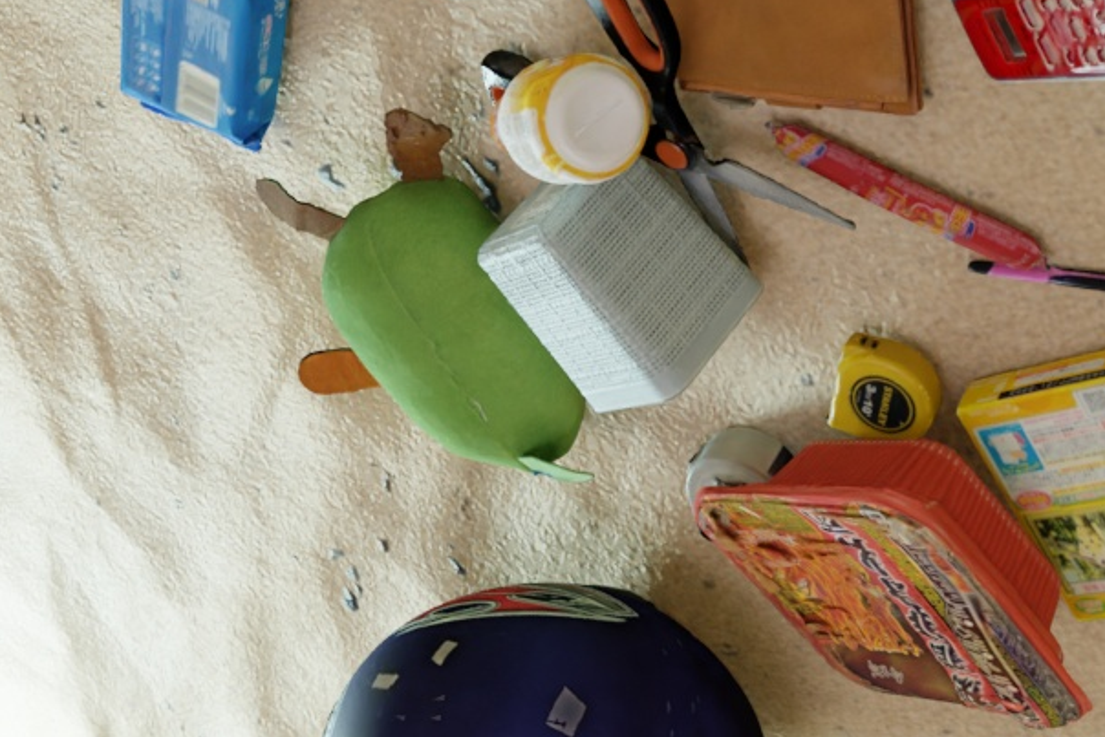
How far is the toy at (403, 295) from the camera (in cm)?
97.4
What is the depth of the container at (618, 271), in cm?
88.0
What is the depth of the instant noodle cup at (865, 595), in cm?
87.5
